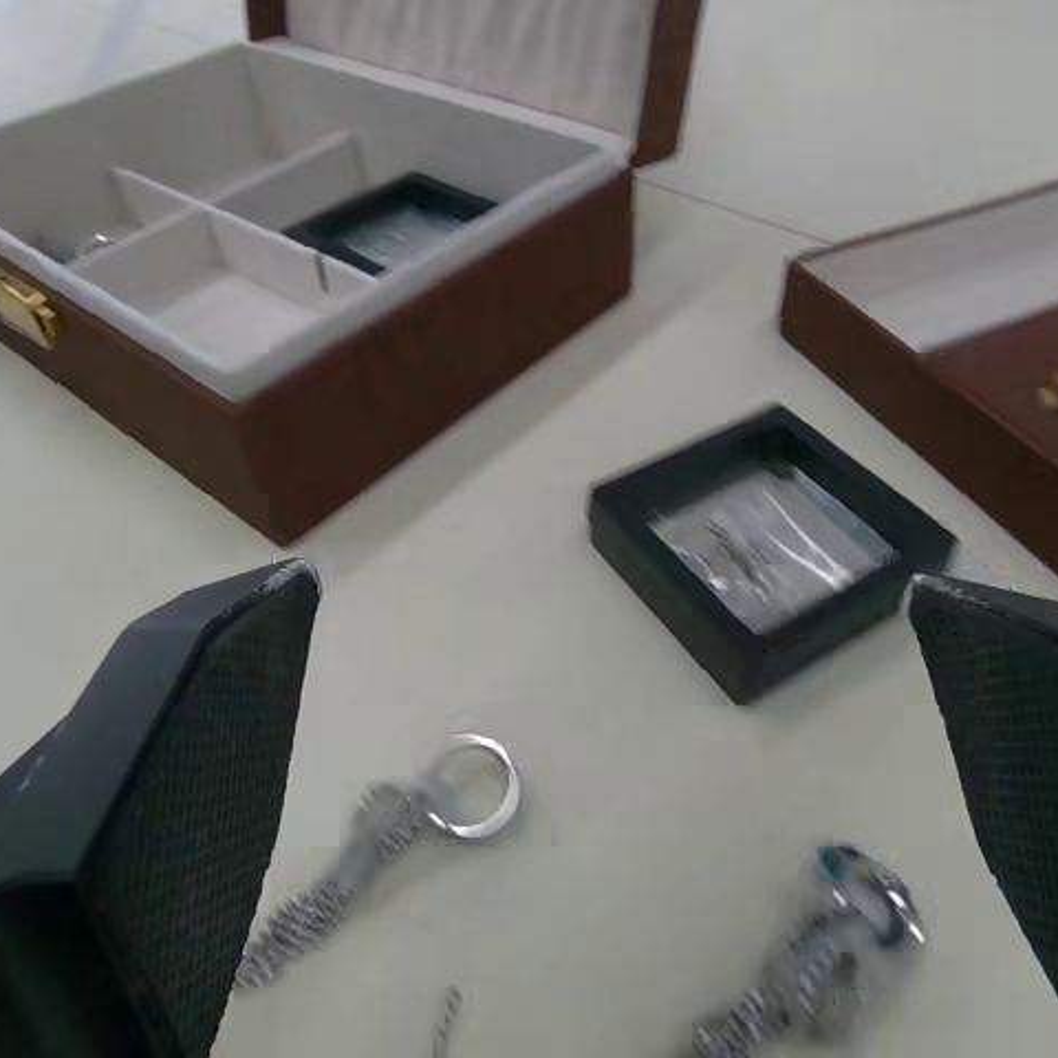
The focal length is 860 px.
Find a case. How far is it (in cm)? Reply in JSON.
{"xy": [278, 373], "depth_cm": 22.2}
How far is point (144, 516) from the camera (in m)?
0.26
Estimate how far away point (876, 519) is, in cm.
23.0
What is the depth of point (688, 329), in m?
0.32
